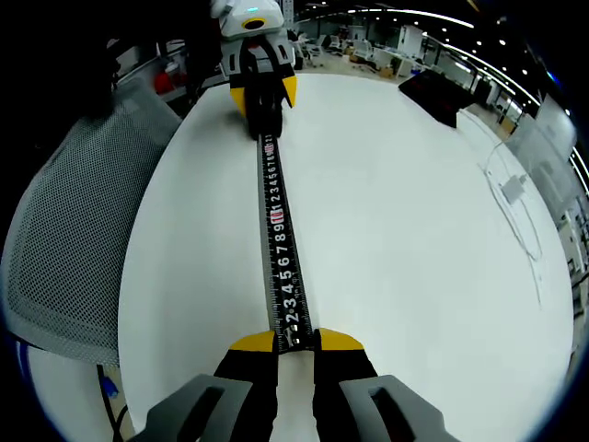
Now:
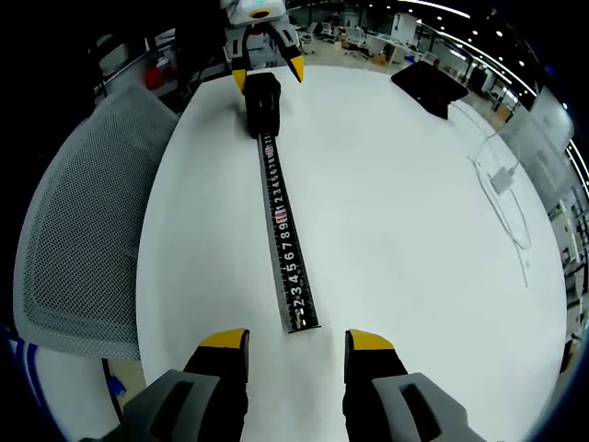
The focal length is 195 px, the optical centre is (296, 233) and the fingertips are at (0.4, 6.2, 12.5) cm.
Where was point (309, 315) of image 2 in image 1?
[304, 333]
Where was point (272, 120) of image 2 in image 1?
[274, 119]
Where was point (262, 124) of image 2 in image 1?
[263, 125]
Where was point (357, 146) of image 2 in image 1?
[363, 151]
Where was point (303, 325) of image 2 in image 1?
[296, 344]
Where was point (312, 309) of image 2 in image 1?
[308, 326]
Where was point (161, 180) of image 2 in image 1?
[157, 180]
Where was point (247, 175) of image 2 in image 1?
[244, 179]
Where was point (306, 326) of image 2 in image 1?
[300, 346]
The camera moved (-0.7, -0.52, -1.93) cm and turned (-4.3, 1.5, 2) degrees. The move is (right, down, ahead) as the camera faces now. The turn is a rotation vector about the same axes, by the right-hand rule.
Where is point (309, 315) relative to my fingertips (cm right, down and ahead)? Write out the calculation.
Same point in image 1: (304, 333)
Lens distortion: small
With the camera's turn undone = (304, 333) rotated by (4.3, -1.5, -2) degrees = (302, 315)
Shift in x = 302 − 309 = -7 px, too small to triangulate
Depth by eye ≈ 14.6 cm
Right of the camera ≈ 1.1 cm
Down from the camera ≈ 6.5 cm
Offset = (right, down, depth) − fingertips = (1.1, 6.5, 14.6) − (0.4, 6.2, 12.5) = (0.7, 0.3, 2.1) cm
Between the fingers? no
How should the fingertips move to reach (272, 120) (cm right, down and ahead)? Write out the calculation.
Same point in image 1: (274, 119)
Lens distortion: too large to triangulate
Depth by eye ≈ 24.0 cm
Right of the camera ≈ -3.3 cm
Down from the camera ≈ -16.0 cm
Offset = (right, down, depth) − fingertips = (-3.3, -16.0, 24.0) − (0.4, 6.2, 12.5) = (-3.7, -22.2, 11.5) cm
Between the fingers? no
